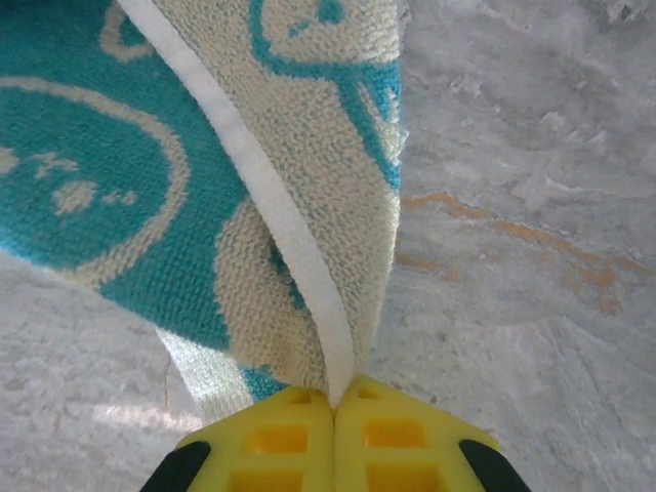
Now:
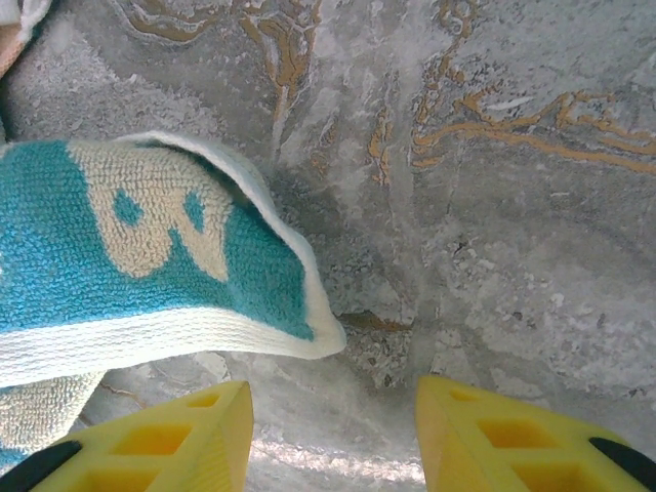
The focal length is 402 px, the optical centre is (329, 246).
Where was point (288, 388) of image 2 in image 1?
[494, 28]
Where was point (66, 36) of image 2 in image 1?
out of view
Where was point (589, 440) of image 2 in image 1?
on the gripper
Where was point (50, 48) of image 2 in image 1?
out of view
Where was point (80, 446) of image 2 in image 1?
on the gripper
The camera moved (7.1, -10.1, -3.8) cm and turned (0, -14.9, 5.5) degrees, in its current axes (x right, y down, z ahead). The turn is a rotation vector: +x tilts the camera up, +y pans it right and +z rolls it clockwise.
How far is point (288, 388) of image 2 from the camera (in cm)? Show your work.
In image 1: (494, 28)
Lens distortion: small
Without the rotation = (494, 28) rotated by (0, 14.9, -5.5) degrees = (607, -28)
Parallax in y = -28 - 388 = -416 px
Pixels from centre = -28 - 246 = -274 px
Depth = (focal length * move down - pixels from centre * move ahead) / parallax = (402 * (-10.1) - (-274) * (-3.8)) / (-416) = (-4060.2 - 1041.2) / (-416) = -5101.4 / (-416) = 12.3 cm
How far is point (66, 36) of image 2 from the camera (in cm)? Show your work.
In image 1: out of view, so can't triangulate
Depth by eye ~ 14.8 cm
